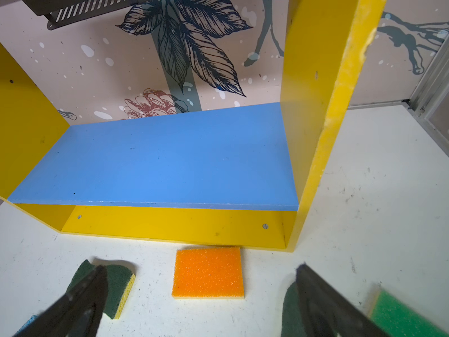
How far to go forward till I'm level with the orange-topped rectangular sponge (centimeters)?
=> 15.0 cm
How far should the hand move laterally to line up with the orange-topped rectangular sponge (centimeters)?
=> right: 0.8 cm
